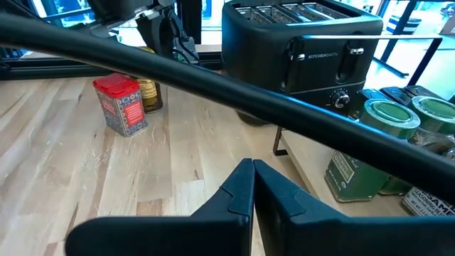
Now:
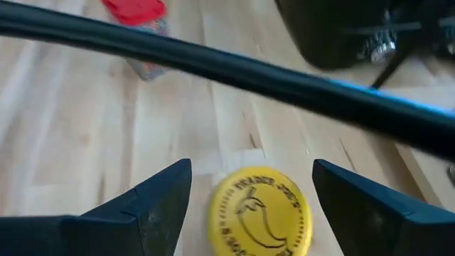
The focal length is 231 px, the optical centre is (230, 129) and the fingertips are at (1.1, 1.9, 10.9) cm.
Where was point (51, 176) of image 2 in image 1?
[35, 207]
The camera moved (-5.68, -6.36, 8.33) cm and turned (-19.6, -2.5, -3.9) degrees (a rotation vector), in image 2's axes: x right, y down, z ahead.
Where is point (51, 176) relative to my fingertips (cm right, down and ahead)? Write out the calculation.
In image 1: (35, 207)
Lens distortion: small
With the camera's turn undone = (35, 207) rotated by (19.6, 2.5, 3.9) degrees = (58, 112)
Parallax in y = 112 - 176 = -64 px
Pixels from centre = 112 - 129 = -17 px
Depth = (focal length × move down - pixels from centre × move ahead) / parallax = (231 × (-6.36) - (-17) × 8.33) / (-64) = (-1469.16 - (-141.61)) / (-64) = -1327.55 / (-64) = 20.7 cm
Right of the camera ≈ -16.2 cm
Down from the camera ≈ 4.4 cm
From the fingertips = (right, down, depth) - fingertips = (-16.2, 4.4, 20.7) - (1.1, 1.9, 10.9) = (-17.3, 2.5, 9.8) cm
Between the fingers? no
